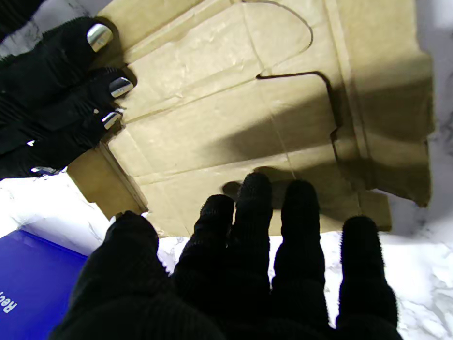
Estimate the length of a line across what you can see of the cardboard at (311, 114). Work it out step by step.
True size ≈ 14.9 cm
Edges: (124, 114), (431, 114)
Size in the image = 431 − 124 = 307 px
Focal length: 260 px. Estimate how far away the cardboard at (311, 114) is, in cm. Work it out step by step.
Depth = focal length × true size / size in the image = 260 × 14.9 / 307 = 12.6 cm
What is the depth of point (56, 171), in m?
0.16
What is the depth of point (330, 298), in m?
0.20
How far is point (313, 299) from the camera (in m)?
0.10
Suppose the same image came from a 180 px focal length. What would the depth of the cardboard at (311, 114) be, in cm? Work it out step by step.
Depth = focal length × true size / size in the image = 180 × 14.9 / 307 = 8.7 cm
